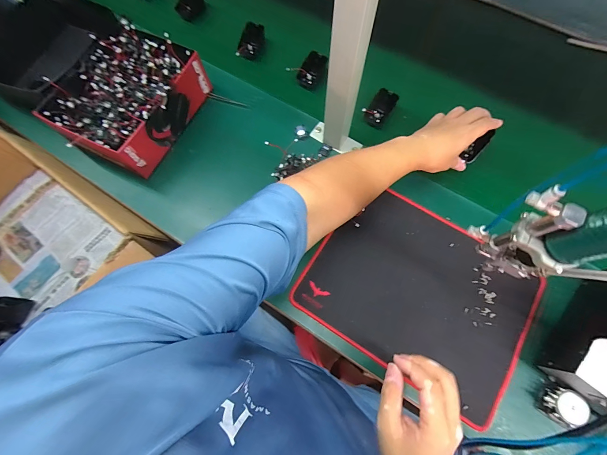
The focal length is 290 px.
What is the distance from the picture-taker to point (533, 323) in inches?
18.14

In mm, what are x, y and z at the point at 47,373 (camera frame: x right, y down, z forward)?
(-140, 80, 160)

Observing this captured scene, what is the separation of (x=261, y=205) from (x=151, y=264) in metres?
0.125

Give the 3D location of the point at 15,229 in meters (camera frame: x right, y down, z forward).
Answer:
(-0.559, 0.003, 0.569)

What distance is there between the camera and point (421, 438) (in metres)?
0.300

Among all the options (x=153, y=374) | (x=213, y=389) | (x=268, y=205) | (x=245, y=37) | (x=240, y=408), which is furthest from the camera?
(x=245, y=37)

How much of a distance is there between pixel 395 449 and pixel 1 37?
0.953m

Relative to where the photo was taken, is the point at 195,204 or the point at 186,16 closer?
the point at 195,204

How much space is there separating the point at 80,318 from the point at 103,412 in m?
0.058

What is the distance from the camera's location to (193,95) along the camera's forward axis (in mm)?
563

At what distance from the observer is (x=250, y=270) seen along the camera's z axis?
0.907 feet

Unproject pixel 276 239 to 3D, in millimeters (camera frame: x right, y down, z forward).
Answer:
(-28, 13, 303)

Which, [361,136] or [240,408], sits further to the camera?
[361,136]

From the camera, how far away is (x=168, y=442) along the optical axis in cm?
17.0

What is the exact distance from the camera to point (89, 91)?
52.7cm

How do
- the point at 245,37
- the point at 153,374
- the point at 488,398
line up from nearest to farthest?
the point at 153,374, the point at 488,398, the point at 245,37

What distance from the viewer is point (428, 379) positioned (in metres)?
0.317

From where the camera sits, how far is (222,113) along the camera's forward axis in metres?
0.588

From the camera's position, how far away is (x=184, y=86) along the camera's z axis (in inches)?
20.93

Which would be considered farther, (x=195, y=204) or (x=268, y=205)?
(x=195, y=204)

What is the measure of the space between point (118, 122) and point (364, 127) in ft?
1.464

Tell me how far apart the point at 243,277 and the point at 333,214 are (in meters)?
0.157

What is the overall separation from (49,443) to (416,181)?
549 millimetres
